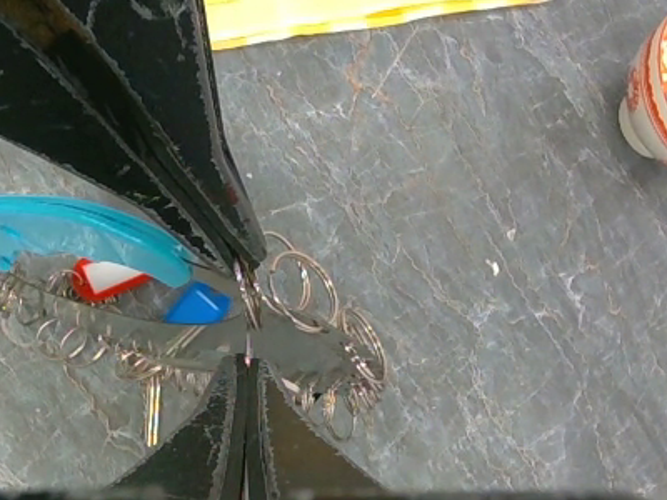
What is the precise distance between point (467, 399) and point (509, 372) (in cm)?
3.3

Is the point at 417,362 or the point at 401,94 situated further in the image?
the point at 401,94

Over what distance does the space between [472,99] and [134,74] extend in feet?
1.129

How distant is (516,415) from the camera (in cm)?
37.8

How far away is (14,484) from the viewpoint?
0.265 meters

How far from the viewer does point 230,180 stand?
0.127 m

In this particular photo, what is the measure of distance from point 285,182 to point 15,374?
0.165m

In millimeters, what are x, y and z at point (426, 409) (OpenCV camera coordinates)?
(49, 86, 355)

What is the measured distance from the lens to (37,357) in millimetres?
280

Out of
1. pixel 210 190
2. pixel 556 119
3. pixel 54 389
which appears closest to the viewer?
pixel 210 190

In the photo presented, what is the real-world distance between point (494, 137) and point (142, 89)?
343 mm

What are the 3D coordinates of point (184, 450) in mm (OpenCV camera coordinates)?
(-21, 29, 91)

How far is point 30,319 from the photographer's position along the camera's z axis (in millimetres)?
281

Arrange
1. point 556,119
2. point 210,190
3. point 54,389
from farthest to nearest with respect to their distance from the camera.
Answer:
point 556,119 > point 54,389 > point 210,190

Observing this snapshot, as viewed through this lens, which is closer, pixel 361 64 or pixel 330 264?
pixel 330 264

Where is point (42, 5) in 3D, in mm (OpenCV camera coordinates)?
(-37, -31, 80)

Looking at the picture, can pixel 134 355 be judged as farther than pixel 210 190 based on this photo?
Yes

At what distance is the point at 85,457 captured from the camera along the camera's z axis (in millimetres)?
279

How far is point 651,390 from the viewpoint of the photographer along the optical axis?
423 mm

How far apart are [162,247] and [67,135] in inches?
2.29

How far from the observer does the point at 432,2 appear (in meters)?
0.411

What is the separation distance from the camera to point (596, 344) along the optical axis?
41.3 centimetres

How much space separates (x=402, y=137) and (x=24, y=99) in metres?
0.312
